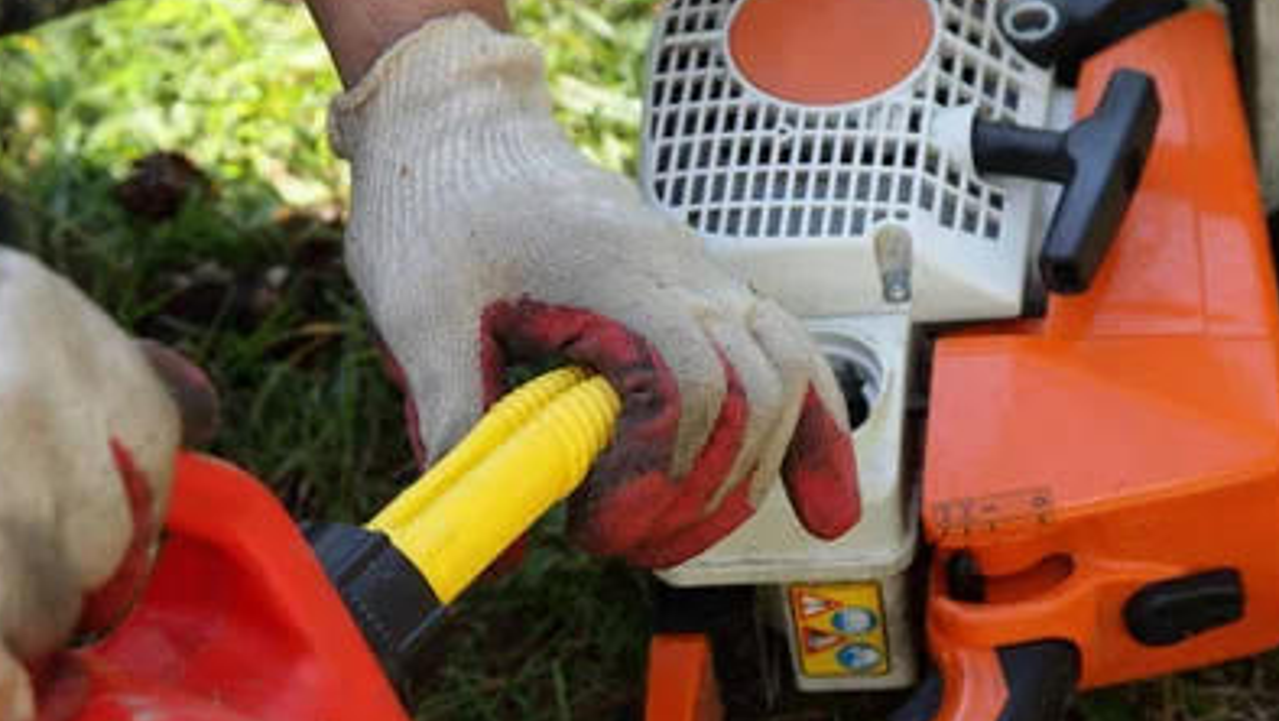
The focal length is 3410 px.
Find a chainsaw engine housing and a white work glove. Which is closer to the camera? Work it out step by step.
Chainsaw engine housing: at (965, 306), depth: about 106.4 cm
White work glove: at (579, 297), depth: about 96.5 cm
Compare the depths: 96.5 < 106.4
Closer to the camera: white work glove
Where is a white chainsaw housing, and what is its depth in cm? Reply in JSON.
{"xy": [855, 225], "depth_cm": 105.4}
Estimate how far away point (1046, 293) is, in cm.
107.5
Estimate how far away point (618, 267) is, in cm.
96.1
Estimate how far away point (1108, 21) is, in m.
1.137
